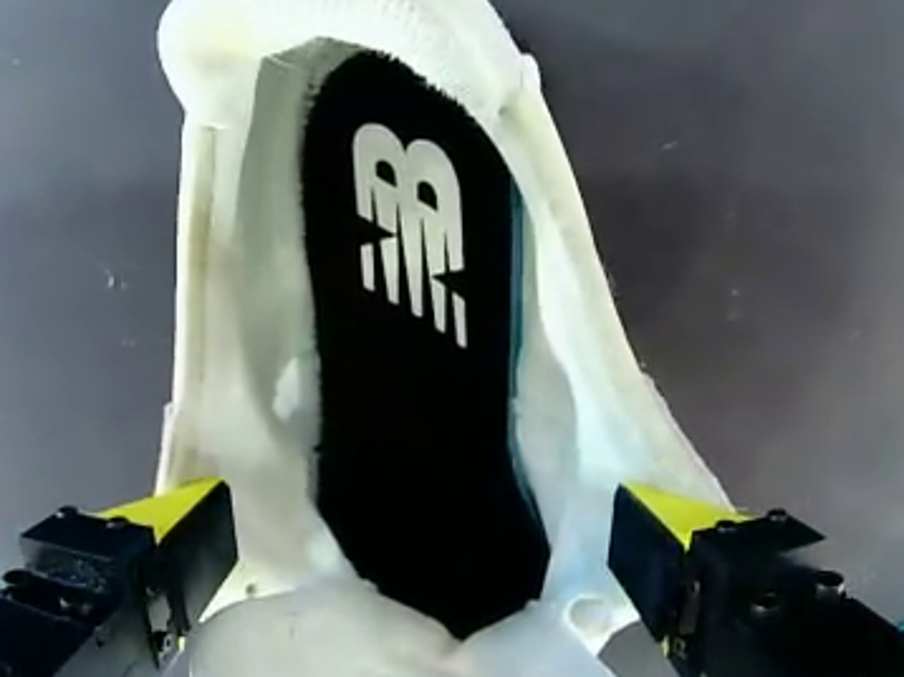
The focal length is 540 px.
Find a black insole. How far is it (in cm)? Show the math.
Position in the image: (420, 357)
Edges: (319, 353), (512, 336)
Size in pixels = √((512 − 319)² + (353 − 336)²) = 194 px
Actual size ≈ 5.6 cm
Distance = focal length × actual size / size in pixels = 540 × 5.6 / 194 = 15.6 cm
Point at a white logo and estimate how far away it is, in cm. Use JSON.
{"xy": [410, 198], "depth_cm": 13.7}
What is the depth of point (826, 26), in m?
0.152
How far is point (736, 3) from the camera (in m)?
0.154
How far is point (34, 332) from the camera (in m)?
0.193
